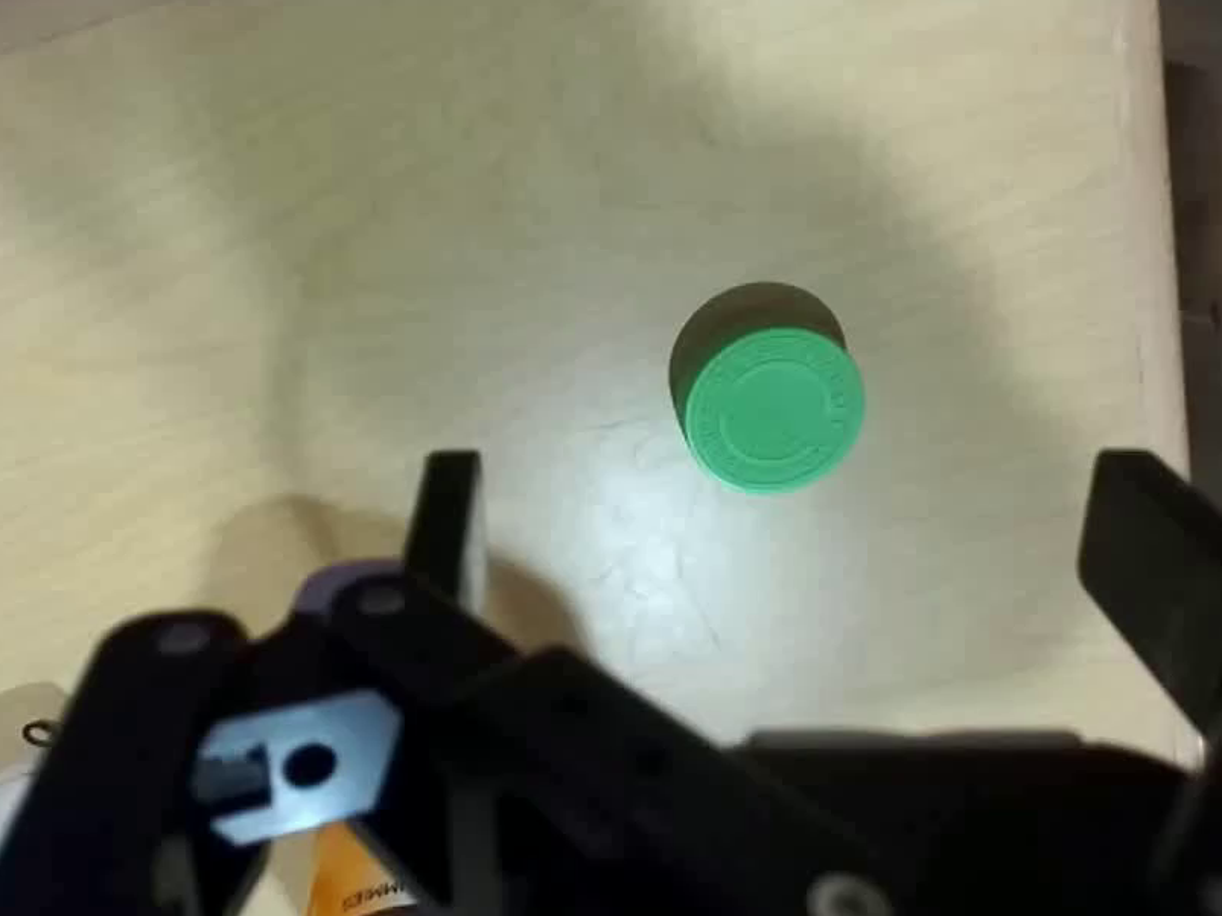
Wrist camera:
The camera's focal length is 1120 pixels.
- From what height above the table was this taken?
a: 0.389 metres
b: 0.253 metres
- a
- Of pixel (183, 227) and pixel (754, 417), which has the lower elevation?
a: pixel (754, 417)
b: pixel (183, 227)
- b
